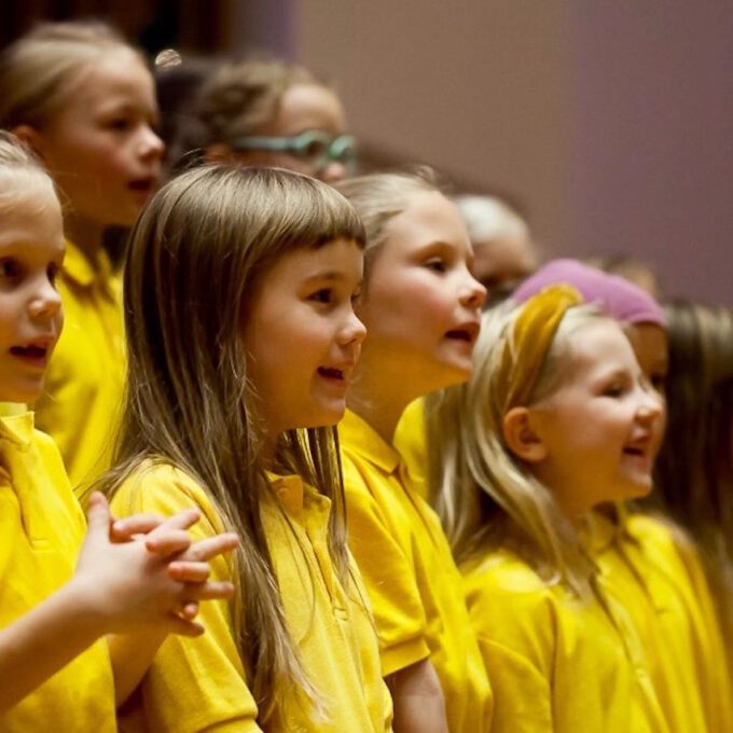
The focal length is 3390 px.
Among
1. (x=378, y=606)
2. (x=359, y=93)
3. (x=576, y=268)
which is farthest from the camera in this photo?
(x=359, y=93)

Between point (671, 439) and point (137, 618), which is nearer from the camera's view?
point (137, 618)

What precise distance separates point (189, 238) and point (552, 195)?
7.22m

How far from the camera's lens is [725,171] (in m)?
11.0

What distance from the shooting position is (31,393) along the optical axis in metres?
3.19

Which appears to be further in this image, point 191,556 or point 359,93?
point 359,93

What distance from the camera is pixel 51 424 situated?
188 inches

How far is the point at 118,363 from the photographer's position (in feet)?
16.8

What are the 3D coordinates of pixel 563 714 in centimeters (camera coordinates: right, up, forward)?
(27, -47, 462)

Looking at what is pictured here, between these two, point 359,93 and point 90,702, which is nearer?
point 90,702

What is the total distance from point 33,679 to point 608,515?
2.90m

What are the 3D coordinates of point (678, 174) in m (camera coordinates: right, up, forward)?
(1.01, 0.62, 10.97)

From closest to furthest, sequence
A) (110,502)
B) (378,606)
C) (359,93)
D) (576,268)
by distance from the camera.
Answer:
(110,502) → (378,606) → (576,268) → (359,93)

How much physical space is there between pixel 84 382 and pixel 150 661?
1.72m

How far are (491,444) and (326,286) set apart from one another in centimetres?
126

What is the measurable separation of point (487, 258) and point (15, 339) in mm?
3733

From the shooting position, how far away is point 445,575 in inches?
175

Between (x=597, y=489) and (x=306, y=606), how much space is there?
1511mm

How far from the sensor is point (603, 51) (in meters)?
10.8

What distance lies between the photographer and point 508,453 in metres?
5.00

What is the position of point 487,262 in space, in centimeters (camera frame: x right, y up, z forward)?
(24, 21, 683)

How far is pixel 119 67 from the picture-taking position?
219 inches

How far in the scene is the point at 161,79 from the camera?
22.6ft
